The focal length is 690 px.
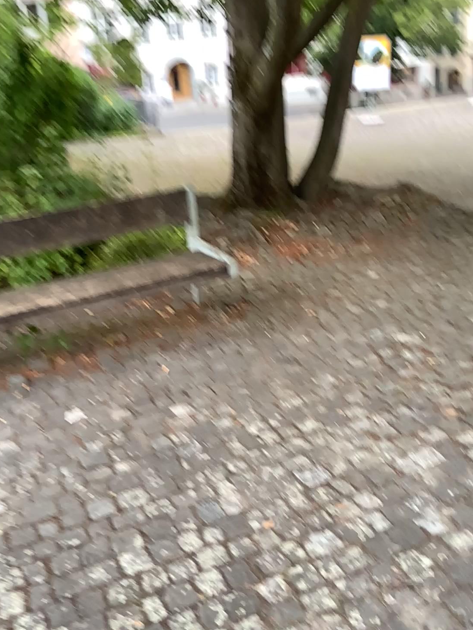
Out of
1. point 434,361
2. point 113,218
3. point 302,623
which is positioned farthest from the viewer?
point 113,218

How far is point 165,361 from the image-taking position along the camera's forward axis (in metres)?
3.54

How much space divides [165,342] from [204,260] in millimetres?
515

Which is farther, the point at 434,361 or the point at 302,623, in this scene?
the point at 434,361

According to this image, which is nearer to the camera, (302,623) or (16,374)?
(302,623)

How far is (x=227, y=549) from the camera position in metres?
2.16

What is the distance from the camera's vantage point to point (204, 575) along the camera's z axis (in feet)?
6.75

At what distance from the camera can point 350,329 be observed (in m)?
3.79

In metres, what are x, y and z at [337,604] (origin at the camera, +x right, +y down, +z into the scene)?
(0.28, 0.80, 1.92)

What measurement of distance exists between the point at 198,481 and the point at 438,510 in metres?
0.83

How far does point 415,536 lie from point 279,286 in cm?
253

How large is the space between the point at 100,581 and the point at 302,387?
139 centimetres

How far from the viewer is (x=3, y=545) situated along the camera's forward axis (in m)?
2.24

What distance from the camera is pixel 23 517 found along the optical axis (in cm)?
238

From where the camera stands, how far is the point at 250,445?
2.71 m

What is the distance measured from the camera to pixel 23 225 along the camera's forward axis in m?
3.79

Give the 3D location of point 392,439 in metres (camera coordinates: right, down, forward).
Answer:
(0.60, 0.48, 2.69)

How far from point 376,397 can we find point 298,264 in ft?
6.89

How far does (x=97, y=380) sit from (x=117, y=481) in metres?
0.92

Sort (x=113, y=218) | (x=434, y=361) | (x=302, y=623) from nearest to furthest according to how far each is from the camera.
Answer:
(x=302, y=623)
(x=434, y=361)
(x=113, y=218)

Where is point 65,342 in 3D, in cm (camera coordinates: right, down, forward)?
(-97, 15, 387)

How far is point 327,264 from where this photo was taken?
4.95 metres
